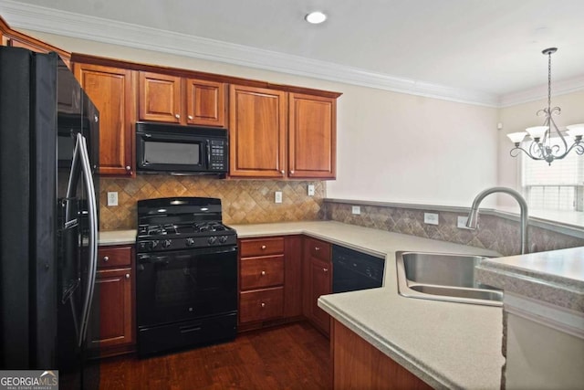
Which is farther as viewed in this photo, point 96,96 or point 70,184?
point 96,96

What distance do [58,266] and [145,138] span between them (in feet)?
5.36

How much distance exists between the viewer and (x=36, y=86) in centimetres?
108

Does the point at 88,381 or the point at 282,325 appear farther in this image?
the point at 282,325

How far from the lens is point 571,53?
348cm

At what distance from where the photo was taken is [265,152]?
3084 millimetres

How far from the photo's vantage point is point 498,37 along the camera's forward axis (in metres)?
3.12

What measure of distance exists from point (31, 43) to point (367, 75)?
3.32 meters

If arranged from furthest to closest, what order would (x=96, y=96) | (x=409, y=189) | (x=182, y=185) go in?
(x=409, y=189)
(x=182, y=185)
(x=96, y=96)

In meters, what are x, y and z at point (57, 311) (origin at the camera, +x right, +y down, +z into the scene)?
(-0.85, 0.42, 1.15)

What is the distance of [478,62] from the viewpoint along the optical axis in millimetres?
3734

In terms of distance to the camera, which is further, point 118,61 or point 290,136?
point 290,136

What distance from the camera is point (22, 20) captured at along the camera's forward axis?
2568mm

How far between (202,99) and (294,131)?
93cm

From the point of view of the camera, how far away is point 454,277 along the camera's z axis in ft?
6.07

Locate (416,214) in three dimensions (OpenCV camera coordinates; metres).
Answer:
(0.98, 0.15, 2.49)

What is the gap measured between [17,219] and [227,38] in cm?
261

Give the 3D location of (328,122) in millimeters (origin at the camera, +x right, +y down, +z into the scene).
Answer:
(393, -767, 3377)

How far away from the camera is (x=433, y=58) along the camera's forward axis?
3619 millimetres

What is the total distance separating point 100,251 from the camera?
224 cm

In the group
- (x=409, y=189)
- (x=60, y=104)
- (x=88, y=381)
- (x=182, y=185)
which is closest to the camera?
(x=60, y=104)

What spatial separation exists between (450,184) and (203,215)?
3.61 metres

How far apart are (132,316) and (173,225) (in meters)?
0.84
